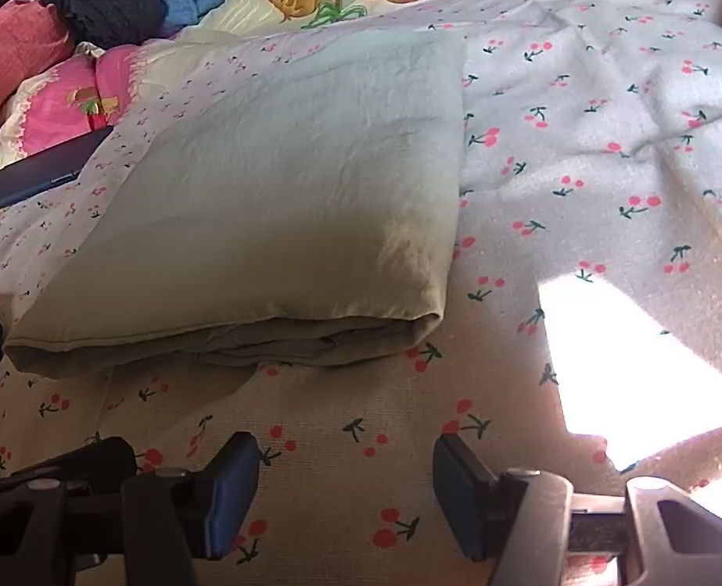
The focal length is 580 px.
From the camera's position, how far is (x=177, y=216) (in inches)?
11.40

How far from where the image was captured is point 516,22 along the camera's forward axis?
1.137 ft

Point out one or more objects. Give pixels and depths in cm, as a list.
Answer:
- folded pants (289, 189): 25.7 cm

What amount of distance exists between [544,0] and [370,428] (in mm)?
372

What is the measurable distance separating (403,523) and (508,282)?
0.313 ft

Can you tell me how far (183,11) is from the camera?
0.890 m

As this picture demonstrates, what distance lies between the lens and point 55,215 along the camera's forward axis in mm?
471

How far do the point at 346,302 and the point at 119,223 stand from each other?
187 millimetres

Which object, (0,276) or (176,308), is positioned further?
(0,276)

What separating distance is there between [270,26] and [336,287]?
0.654 m

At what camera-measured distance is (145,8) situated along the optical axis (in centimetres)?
84.9

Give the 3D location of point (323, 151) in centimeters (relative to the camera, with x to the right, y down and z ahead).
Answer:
(-1.7, -6.6, 26.7)

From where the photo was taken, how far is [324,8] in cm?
66.6

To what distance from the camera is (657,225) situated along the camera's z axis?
197 millimetres

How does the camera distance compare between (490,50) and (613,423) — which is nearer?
(613,423)

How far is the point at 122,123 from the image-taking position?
0.590 m

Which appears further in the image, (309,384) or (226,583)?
(309,384)

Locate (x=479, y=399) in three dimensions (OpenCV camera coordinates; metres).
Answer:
(0.037, 0.034, 0.179)
